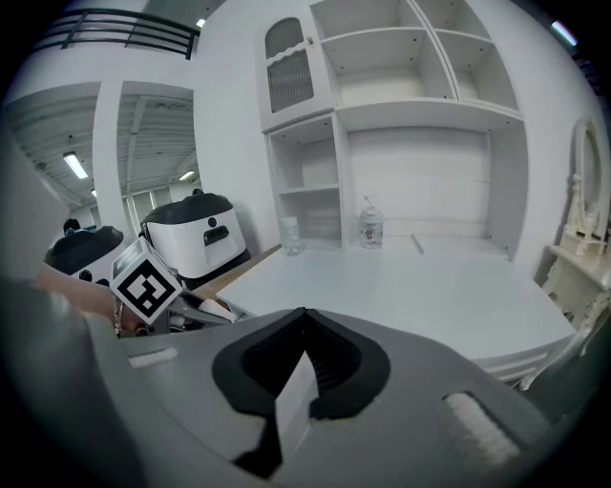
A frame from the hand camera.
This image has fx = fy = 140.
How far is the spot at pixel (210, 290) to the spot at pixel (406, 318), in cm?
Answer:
Estimated: 65 cm.
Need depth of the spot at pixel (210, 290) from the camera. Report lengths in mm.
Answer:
Approximately 511 mm.
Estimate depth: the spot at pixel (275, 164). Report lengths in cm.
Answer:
Maybe 53 cm.
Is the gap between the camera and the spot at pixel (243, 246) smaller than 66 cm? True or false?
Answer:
false
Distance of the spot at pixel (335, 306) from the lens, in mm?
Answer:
Roughly 299 mm.
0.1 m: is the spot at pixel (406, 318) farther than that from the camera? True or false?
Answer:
true
